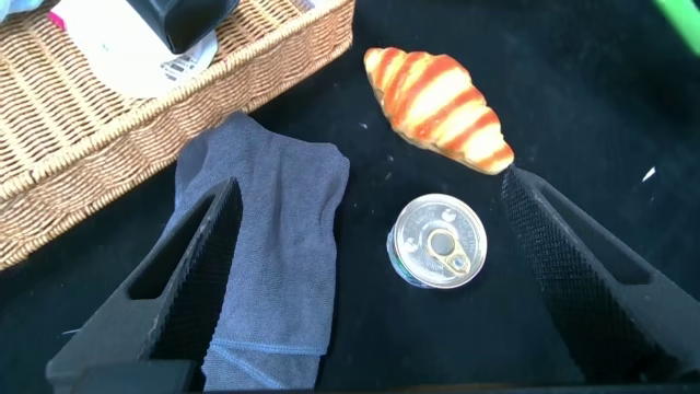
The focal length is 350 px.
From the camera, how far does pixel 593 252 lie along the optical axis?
0.089 m

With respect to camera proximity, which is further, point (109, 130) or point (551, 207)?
point (109, 130)

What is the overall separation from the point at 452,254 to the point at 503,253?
0.219ft

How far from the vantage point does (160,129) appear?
244 mm

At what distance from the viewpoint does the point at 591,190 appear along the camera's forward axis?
310mm

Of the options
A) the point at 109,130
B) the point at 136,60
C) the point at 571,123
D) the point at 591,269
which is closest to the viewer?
the point at 591,269

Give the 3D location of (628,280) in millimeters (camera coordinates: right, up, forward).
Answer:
(68, -20, 83)

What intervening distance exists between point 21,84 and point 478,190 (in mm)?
386

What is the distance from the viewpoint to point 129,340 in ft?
0.214

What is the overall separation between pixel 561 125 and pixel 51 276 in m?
0.438

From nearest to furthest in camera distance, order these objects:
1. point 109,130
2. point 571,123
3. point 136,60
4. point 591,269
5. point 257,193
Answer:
point 591,269
point 109,130
point 257,193
point 136,60
point 571,123

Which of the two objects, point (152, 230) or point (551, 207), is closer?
point (551, 207)

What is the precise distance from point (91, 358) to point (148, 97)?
0.273 metres

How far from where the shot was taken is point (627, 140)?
1.086ft

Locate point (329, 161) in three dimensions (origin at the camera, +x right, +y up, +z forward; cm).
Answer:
(-1.0, 2.7, 27.8)

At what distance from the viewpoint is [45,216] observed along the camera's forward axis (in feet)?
0.766

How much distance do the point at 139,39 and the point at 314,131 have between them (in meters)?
0.158

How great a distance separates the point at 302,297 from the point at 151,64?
220 millimetres

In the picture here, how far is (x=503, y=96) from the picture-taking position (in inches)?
13.21

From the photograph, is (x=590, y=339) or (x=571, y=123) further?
(x=571, y=123)

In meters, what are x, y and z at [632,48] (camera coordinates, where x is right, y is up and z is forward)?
(0.308, 0.156, 0.371)

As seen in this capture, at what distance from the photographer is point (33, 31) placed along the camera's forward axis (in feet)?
0.983

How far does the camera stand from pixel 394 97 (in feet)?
0.947
